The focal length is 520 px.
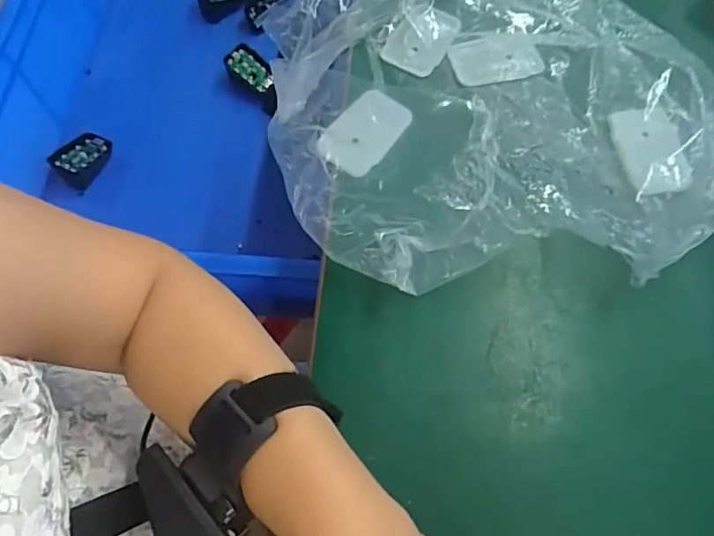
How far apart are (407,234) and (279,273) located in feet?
0.592

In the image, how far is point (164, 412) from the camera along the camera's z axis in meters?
0.268

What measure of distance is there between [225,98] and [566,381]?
1.854 ft

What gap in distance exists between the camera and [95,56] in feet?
2.237

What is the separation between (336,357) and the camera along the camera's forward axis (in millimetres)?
316

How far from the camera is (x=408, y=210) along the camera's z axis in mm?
295

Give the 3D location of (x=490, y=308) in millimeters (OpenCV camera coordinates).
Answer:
(83, 25, 320)

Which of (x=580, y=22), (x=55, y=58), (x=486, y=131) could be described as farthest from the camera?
(x=55, y=58)

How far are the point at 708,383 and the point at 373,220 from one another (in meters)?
0.239

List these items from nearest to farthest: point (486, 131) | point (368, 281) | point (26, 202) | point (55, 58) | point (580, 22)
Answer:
point (26, 202)
point (486, 131)
point (368, 281)
point (580, 22)
point (55, 58)

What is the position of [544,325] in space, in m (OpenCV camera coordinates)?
(0.116, 0.036, 0.319)

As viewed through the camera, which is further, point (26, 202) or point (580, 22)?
point (580, 22)

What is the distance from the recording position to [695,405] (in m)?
0.328

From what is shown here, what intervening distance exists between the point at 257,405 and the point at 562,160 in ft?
0.837

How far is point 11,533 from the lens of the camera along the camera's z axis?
0.608 ft

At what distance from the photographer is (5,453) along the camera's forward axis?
0.619 ft

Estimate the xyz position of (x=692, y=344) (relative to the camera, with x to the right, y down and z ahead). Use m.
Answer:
(0.216, 0.049, 0.332)

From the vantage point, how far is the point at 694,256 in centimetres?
32.6

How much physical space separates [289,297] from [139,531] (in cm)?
21.1

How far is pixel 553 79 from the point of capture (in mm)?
373

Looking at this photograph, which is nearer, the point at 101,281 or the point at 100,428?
the point at 101,281

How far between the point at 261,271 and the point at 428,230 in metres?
0.202

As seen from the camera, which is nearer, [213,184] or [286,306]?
[286,306]
